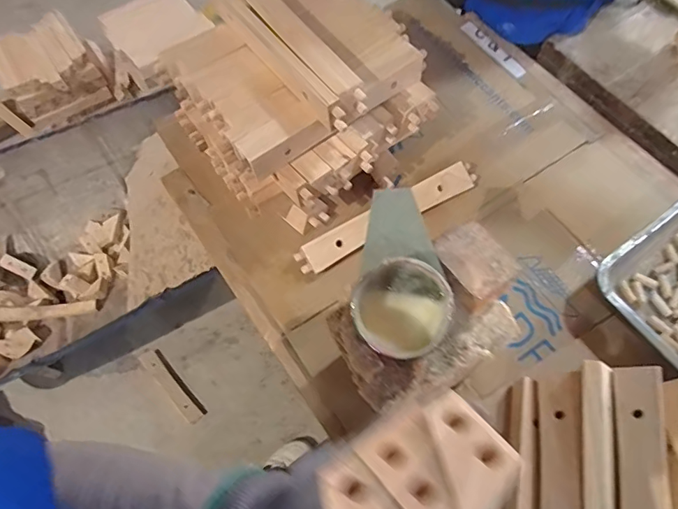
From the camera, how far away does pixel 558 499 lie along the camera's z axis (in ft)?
1.373

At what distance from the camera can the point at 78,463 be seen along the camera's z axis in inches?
11.83

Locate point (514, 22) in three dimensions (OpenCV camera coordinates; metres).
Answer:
(0.298, -0.389, 0.781)

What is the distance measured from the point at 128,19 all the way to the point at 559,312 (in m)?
1.345

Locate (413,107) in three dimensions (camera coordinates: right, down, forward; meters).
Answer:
(0.096, -0.183, 0.588)

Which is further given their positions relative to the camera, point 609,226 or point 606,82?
point 606,82

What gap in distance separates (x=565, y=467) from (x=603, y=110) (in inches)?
21.96

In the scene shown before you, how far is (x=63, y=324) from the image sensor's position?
1280 millimetres

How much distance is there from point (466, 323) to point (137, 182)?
124.2cm

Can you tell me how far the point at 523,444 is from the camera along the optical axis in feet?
1.524

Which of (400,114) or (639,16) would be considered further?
(639,16)

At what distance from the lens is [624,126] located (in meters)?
0.702

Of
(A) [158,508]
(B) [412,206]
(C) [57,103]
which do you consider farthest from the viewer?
(C) [57,103]

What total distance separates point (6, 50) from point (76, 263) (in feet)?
2.324

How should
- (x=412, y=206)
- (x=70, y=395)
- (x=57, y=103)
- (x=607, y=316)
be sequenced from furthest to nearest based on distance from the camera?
(x=57, y=103) → (x=70, y=395) → (x=607, y=316) → (x=412, y=206)

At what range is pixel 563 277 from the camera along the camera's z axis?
0.582 meters

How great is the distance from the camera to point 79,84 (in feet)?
5.012

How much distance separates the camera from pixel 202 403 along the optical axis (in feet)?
4.267

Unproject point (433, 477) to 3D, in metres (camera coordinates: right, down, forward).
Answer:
(0.037, 0.086, 0.174)

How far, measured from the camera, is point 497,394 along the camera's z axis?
1.714ft

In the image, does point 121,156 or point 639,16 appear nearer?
point 639,16

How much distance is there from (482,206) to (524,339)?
0.633ft

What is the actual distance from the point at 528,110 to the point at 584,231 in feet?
0.701
